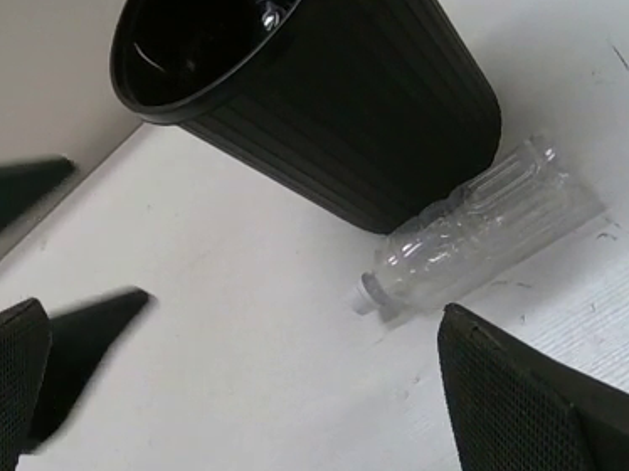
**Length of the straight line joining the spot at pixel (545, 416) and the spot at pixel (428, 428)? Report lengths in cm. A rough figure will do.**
45 cm.

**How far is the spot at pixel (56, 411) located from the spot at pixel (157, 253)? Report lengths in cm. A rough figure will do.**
58 cm.

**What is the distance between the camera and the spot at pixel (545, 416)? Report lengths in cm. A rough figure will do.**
9 cm.

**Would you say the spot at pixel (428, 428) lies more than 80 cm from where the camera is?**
No.

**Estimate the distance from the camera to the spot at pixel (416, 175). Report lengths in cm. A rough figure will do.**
54 cm.

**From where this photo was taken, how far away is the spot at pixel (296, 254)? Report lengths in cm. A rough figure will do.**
69 cm.

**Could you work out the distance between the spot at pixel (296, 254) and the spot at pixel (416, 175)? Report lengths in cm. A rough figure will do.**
19 cm.

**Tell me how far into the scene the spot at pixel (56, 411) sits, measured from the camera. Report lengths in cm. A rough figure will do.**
28 cm.

